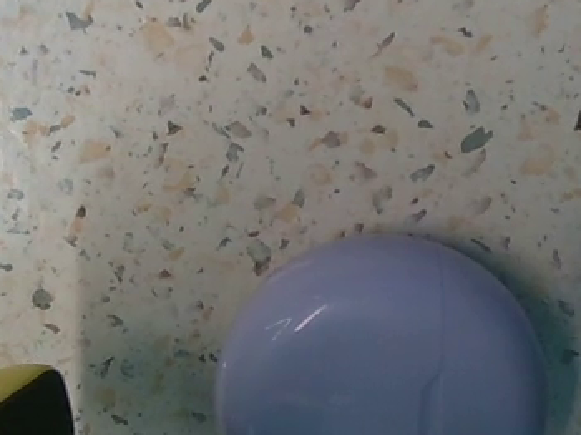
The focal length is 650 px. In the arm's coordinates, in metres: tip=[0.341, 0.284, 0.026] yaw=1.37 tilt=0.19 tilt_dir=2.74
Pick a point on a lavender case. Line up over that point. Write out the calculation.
Lavender case: pixel (384, 409)
Where the gripper would land: (364, 395)
Error right in the picture ~ 0.002 m
Error up in the picture ~ 0.000 m
Picture right, in the arm's axes = (cos(yaw), sin(yaw)) = (cos(1.37), sin(1.37)) = (0.199, 0.980)
Picture up, in the arm's axes = (-sin(yaw), cos(yaw)) = (-0.980, 0.199)
Move = error right * picture right + error up * picture up = 0.002 * (0.199, 0.980) + 0.000 * (-0.980, 0.199) = (0.000, 0.002) m
Target = tip + move = (0.341, 0.284) + (0.000, 0.002) = (0.341, 0.286) m
Length of the move = sqrt(0.000**2 + 0.002**2) = 0.002 m
Lined up already (within 0.02 m)? 0.002 < 0.02, so yes
